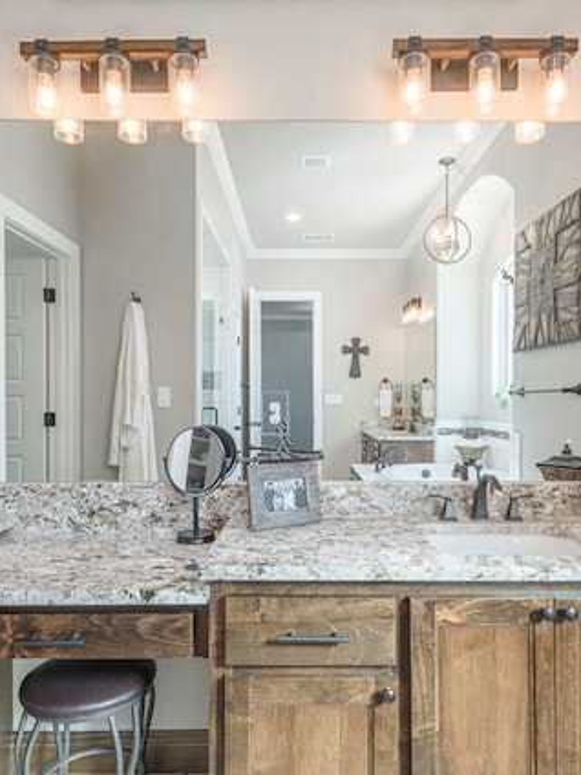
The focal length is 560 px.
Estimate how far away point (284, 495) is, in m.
1.701
